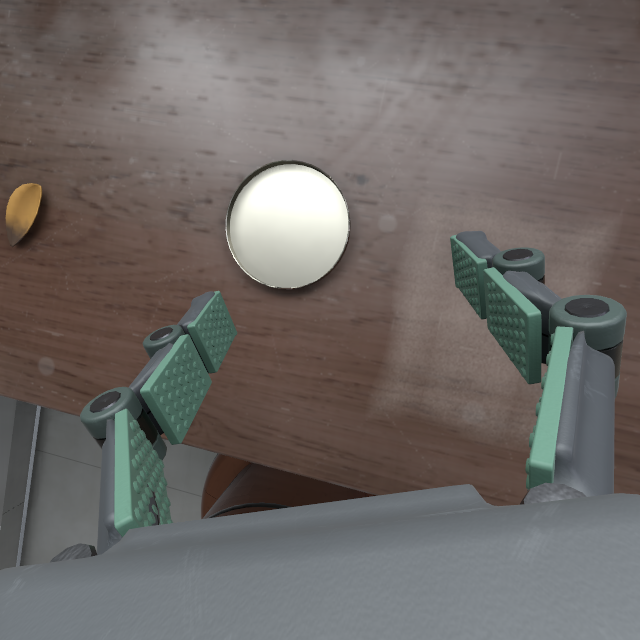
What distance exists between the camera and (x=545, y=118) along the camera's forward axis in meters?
0.233

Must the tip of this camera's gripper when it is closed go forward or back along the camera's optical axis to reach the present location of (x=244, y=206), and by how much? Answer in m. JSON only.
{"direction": "forward", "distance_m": 0.091}

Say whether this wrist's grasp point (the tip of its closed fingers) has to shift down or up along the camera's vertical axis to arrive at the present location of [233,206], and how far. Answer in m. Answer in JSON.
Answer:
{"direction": "up", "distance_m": 0.068}

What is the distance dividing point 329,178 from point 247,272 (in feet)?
0.265

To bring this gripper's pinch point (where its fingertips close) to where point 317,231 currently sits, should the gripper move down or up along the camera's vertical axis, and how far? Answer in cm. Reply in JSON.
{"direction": "up", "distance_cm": 4.9}

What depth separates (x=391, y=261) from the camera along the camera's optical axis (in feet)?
0.825

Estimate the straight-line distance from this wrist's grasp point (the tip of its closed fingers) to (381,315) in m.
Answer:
0.091

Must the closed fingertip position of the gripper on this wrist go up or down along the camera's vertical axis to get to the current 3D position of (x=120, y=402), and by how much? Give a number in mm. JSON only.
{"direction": "down", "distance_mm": 33}

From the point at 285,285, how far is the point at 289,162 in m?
0.079

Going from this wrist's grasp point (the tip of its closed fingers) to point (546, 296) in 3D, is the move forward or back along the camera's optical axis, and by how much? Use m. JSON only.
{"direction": "back", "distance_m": 0.061}

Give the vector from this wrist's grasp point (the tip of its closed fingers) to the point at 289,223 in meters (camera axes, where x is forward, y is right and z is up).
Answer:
(0.087, -0.027, 0.055)

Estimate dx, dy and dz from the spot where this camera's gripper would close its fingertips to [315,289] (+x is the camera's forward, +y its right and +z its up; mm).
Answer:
(90, -10, 12)

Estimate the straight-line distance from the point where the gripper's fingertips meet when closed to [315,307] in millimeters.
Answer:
91

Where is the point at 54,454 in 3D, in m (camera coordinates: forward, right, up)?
(1.223, -0.832, -0.422)

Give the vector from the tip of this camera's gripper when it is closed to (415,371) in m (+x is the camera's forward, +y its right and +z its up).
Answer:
(0.083, 0.055, -0.042)

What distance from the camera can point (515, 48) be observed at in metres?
0.233

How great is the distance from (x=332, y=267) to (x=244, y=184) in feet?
0.267

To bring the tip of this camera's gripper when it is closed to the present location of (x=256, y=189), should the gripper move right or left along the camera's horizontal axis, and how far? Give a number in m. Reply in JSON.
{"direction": "left", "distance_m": 0.049}

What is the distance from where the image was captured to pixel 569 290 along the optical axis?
237mm

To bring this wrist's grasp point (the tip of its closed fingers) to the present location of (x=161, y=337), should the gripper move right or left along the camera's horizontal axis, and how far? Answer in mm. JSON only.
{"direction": "left", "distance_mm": 67}
